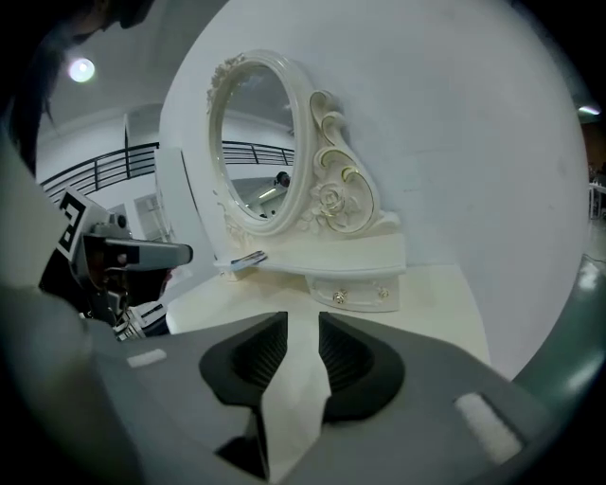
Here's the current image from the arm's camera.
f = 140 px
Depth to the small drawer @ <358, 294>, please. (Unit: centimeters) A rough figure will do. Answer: 21
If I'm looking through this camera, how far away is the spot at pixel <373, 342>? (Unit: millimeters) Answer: 64
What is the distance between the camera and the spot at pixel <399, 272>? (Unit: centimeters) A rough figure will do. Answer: 16
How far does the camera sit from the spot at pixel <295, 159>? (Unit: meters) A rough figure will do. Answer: 0.30
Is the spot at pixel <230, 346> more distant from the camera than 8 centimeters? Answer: No.
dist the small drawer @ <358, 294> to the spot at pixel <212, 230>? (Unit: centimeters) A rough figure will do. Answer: 112
